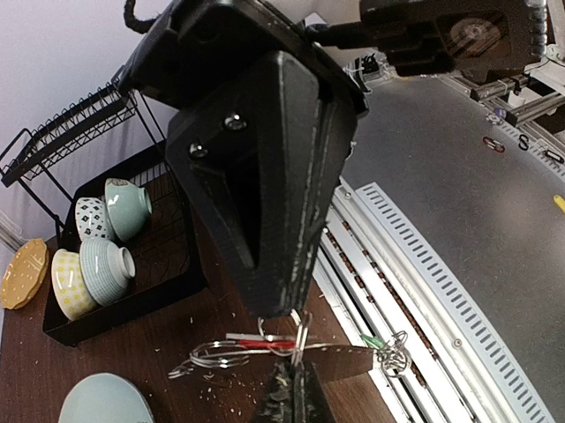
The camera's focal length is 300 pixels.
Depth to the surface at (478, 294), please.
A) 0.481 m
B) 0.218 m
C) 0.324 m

C) 0.324 m

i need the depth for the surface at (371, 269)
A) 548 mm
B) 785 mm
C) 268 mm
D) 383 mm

D) 383 mm

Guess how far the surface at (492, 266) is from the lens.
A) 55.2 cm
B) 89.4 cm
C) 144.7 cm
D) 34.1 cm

D) 34.1 cm

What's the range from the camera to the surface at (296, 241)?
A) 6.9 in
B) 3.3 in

B) 3.3 in

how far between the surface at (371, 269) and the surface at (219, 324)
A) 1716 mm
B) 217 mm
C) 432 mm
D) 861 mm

B) 217 mm

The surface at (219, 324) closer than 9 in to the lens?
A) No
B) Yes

A) No

